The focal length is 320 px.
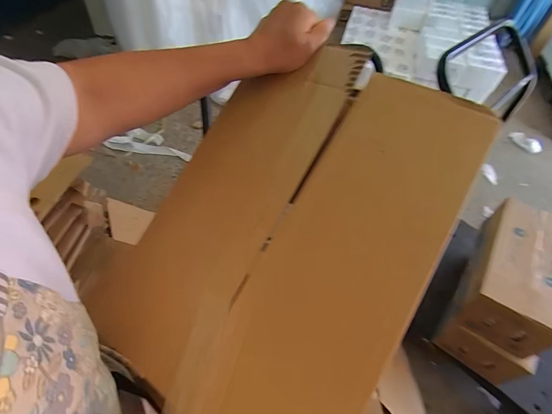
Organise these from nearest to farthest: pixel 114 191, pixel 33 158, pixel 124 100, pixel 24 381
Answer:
pixel 24 381 → pixel 33 158 → pixel 124 100 → pixel 114 191

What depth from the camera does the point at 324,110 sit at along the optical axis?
0.363m

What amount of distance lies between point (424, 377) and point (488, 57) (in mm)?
1847

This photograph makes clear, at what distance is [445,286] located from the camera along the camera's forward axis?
1297 mm

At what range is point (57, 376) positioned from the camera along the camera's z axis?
207 mm

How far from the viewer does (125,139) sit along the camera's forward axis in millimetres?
1784

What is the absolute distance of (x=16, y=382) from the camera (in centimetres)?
17.6

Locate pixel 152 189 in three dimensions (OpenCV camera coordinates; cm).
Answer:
(-67.7, -9.7, 168.3)

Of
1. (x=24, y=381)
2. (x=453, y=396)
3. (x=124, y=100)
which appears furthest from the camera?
(x=453, y=396)

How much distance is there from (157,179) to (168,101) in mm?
1457

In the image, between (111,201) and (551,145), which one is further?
(551,145)

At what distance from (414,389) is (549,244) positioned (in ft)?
2.051

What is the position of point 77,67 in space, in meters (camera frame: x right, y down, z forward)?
(-0.190, -0.133, 0.288)

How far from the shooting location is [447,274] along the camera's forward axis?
1.336 metres

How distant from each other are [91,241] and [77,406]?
0.939 m

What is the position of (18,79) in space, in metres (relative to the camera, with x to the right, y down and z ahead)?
(-0.203, -0.101, 0.235)

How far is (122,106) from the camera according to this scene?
1.042 feet

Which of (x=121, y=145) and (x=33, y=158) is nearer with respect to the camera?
(x=33, y=158)

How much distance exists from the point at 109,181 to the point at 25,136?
165.4 cm

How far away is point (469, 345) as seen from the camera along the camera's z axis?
101.9 cm

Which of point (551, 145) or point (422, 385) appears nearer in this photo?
point (422, 385)

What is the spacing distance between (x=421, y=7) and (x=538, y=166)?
1357 mm

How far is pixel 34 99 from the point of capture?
0.243 meters
